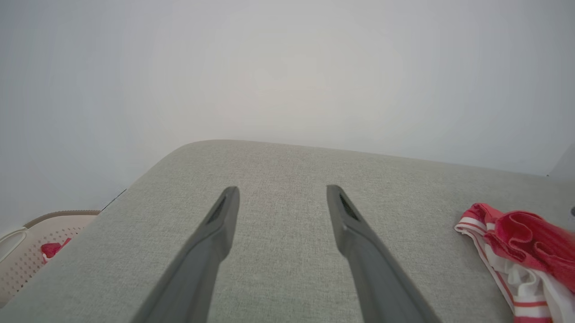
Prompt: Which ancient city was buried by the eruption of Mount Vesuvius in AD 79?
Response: Pompeii was buried by that eruption, along with nearby towns such as Herculaneum.

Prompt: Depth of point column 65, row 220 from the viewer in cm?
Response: 57.1

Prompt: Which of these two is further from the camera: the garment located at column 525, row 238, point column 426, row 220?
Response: point column 426, row 220

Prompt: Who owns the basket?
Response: Can't tell from the photo.

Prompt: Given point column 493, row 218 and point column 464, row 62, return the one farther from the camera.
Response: point column 464, row 62

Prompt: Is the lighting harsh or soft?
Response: The lighting is soft and rather dim, with no harsh shadows.

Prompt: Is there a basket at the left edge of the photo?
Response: Yes, partly in view.

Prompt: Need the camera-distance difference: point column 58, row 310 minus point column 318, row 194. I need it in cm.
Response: -13.3

